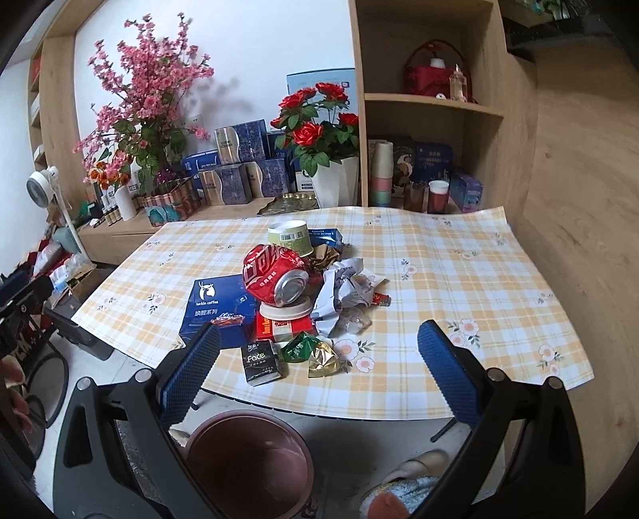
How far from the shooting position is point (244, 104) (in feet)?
3.02

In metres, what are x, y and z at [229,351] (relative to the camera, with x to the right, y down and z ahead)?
(-0.146, 0.155, 0.358)

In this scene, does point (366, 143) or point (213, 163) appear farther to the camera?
point (213, 163)

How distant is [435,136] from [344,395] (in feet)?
3.13

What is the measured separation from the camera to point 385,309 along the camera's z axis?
41.0cm

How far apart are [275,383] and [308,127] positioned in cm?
59.3

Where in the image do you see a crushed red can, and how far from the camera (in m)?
[276, 277], 0.364 m

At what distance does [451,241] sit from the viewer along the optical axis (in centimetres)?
56.9

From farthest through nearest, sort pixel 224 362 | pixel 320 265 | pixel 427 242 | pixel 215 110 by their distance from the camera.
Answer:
pixel 215 110
pixel 427 242
pixel 320 265
pixel 224 362

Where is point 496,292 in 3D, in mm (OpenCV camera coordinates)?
(357, 74, 402)

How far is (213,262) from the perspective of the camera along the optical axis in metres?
0.58

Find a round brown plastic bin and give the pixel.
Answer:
(248, 463)

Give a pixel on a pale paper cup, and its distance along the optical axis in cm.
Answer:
(291,236), 41.8 cm

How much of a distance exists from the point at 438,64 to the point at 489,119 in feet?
0.86

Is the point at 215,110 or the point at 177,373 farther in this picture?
the point at 215,110

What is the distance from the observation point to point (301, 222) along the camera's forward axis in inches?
17.54

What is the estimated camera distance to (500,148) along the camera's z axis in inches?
20.77

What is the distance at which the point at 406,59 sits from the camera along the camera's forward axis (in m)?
0.66

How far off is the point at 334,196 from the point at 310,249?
1.161ft

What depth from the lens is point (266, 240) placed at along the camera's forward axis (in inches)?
25.41

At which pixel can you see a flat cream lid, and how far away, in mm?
[284,310], 367 mm

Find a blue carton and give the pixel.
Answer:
[217,311]

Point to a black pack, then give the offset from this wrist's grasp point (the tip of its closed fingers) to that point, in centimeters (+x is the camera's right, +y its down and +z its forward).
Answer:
[262, 362], offset (-8.3, 11.4, 18.8)
